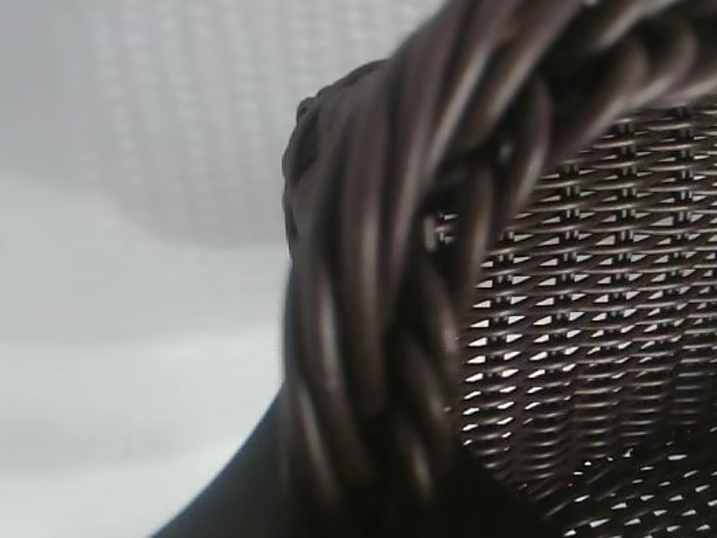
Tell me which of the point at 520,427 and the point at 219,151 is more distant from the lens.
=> The more distant is the point at 219,151.
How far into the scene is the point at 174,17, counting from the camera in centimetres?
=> Roughly 25.2 centimetres from the viewpoint.
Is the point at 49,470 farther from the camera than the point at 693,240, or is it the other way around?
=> The point at 49,470, it's more distant.
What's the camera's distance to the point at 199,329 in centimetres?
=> Roughly 27.7 centimetres from the viewpoint.
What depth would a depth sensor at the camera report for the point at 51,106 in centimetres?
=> 24.6 centimetres from the camera.
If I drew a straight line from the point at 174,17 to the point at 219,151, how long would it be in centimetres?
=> The distance is about 5.0 centimetres.
